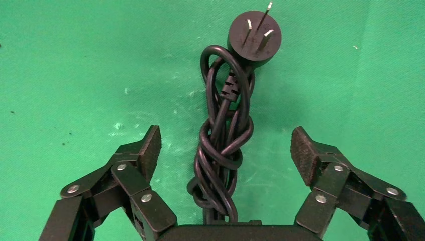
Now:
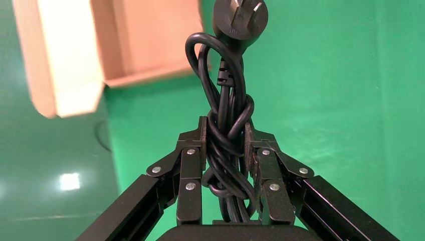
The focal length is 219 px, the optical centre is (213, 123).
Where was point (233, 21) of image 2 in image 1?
moved
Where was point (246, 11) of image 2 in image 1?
moved
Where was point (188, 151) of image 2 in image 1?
on the gripper
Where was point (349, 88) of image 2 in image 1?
[299, 35]
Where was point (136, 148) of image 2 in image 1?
out of view
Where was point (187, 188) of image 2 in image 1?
on the gripper
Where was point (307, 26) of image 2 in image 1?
out of view
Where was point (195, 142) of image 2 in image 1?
on the gripper
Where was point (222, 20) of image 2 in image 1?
moved
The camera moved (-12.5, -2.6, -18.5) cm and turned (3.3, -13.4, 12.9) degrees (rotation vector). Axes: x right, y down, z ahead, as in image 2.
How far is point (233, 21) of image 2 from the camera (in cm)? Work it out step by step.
In image 1: it moved, so can't triangulate
Depth by eye ≈ 12.5 cm
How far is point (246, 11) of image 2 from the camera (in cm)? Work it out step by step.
In image 1: it moved, so can't triangulate
Depth by eye ≈ 12.6 cm
